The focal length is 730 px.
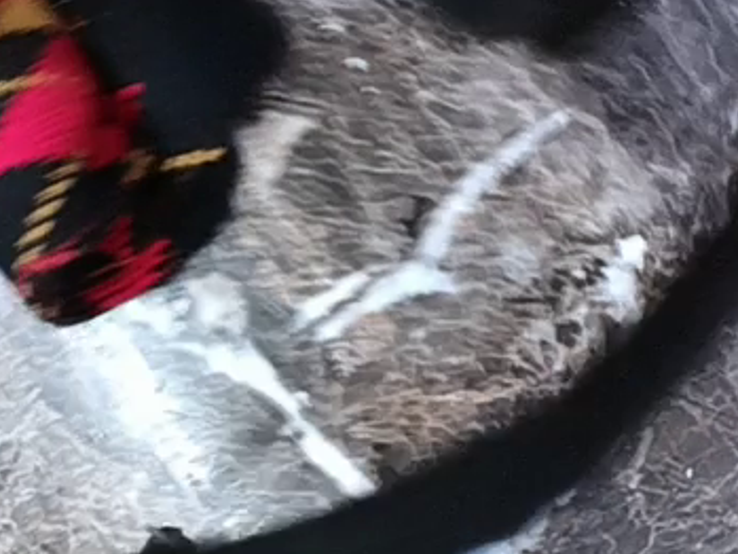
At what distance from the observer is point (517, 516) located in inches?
5.99

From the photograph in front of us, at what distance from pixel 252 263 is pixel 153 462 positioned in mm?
48

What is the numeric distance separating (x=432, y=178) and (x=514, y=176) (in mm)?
17

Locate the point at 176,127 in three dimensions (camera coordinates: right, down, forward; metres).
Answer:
(-0.034, -0.027, 0.126)

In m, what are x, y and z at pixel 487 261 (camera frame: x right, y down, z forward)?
(0.024, -0.003, 0.147)

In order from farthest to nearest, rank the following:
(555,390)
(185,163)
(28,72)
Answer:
(555,390), (185,163), (28,72)

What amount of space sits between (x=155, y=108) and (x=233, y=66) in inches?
0.74

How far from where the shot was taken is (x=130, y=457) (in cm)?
14.6

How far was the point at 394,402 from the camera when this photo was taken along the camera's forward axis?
148mm

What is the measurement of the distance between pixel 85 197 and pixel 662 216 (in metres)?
0.115

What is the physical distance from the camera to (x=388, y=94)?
14.4cm

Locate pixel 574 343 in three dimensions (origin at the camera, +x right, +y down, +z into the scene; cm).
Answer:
(4.3, 1.4, 14.9)

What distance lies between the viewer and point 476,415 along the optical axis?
0.489 ft

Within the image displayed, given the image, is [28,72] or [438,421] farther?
[438,421]

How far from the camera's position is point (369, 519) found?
0.149 m

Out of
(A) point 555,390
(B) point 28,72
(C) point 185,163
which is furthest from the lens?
(A) point 555,390

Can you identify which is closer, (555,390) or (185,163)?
(185,163)

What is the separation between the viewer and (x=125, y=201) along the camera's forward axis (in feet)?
0.398

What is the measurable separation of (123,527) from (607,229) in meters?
0.123

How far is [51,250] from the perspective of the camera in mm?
101

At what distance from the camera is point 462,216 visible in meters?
0.146

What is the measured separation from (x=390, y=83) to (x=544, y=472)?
8.9 centimetres
